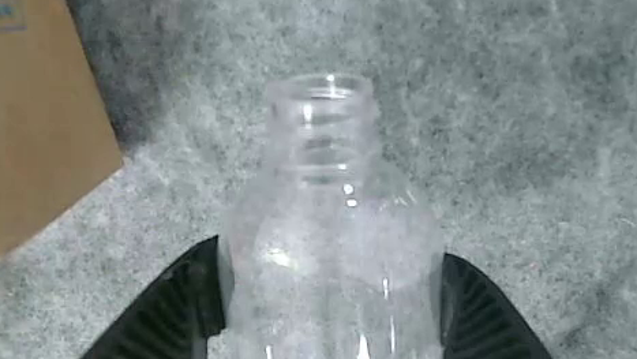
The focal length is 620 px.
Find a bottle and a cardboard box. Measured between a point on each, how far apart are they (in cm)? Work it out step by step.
Bottle: pixel (330, 246), depth ≈ 12.5 cm
Cardboard box: pixel (3, 130), depth ≈ 10.1 cm
Offset in the image plane ≈ 5.8 cm
Depth offset = 12.5 - 10.1 = 2.4 cm
Total distance = sqrt(offset in the image plane^2 + depth offset^2) = sqrt(5.8^2 + 2.4^2) = 6.3 cm
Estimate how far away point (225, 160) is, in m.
0.148
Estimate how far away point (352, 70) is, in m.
0.140
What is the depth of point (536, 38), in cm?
13.7
